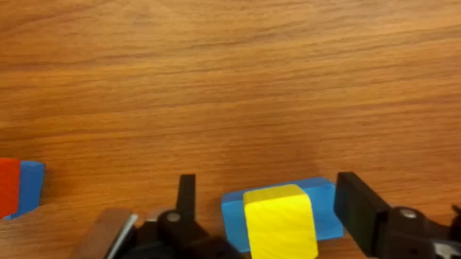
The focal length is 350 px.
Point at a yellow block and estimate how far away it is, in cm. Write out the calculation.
Pixel: (279, 218)
Edge pixels: (247, 230), (313, 220)
Size in the image = √((313 - 247)² + (230 - 220)²) = 67 px
Real size ≈ 2.9 cm
Distance = focal length × real size / size in the image = 350 × 2.9 / 67 = 15.1 cm
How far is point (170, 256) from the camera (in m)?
0.116
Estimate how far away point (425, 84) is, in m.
0.198
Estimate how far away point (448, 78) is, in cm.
19.7
